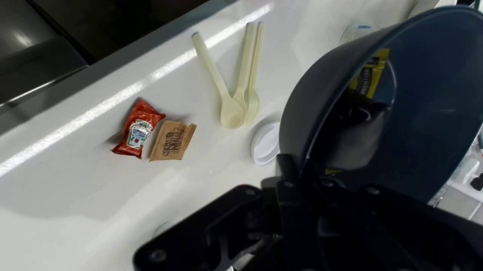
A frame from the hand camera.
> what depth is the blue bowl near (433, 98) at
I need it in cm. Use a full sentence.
The distance from the camera to the blue bowl near (433, 98) is 20.7 centimeters.
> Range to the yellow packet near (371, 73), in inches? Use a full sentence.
The estimated depth of the yellow packet near (371, 73) from the camera is 7.7 inches.
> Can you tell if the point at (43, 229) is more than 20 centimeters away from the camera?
Yes.
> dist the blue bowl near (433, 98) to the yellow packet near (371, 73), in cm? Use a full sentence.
Between the blue bowl near (433, 98) and the yellow packet near (371, 73), the distance is 5.6 centimeters.
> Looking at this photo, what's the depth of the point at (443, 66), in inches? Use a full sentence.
In camera coordinates, the point at (443, 66) has a depth of 7.4 inches.
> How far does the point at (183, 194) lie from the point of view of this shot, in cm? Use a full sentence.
In this image, the depth of the point at (183, 194) is roughly 43.2 centimeters.
